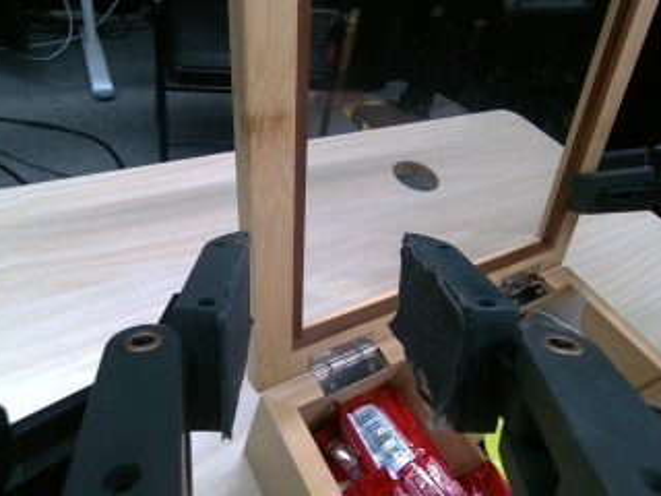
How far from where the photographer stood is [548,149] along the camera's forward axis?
0.260m

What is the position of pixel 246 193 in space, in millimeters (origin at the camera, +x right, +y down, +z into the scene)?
(-29, -19, 154)

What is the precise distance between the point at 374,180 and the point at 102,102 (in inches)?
60.92

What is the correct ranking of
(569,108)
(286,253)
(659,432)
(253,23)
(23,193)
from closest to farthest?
1. (659,432)
2. (253,23)
3. (286,253)
4. (569,108)
5. (23,193)

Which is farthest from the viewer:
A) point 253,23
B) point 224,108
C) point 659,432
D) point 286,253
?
point 224,108

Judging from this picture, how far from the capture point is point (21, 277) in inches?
11.13

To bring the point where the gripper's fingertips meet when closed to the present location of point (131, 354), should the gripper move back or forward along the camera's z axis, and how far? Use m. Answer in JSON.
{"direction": "back", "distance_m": 0.050}

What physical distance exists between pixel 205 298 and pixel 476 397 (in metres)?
0.050

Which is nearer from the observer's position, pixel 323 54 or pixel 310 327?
pixel 323 54

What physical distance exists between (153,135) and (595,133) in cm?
136.6

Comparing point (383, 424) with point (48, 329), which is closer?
point (383, 424)

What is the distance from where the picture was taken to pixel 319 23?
0.138 m

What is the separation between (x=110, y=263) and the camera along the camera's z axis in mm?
310

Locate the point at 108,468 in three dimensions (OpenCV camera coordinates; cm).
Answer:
(-2.4, 2.4, 4.6)

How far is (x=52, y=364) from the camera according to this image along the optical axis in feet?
0.825

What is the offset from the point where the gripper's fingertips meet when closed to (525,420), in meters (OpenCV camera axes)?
(0.031, 0.019, -0.042)

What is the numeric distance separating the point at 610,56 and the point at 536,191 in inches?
2.96

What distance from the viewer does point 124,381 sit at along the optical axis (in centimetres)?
5.9

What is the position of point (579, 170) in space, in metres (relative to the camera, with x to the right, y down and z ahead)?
(0.144, -0.045, 0.274)

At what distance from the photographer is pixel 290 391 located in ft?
0.662

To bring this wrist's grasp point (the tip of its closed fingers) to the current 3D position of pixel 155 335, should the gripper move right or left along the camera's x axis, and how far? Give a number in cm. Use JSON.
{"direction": "left", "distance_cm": 2.7}

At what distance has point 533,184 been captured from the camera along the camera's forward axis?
269mm

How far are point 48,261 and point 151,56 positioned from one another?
5.543ft

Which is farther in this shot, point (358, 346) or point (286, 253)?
point (358, 346)

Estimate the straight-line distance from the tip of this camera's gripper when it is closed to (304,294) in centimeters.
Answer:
8.8

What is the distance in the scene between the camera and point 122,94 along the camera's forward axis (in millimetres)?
1499

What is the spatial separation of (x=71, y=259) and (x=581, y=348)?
1.053 feet
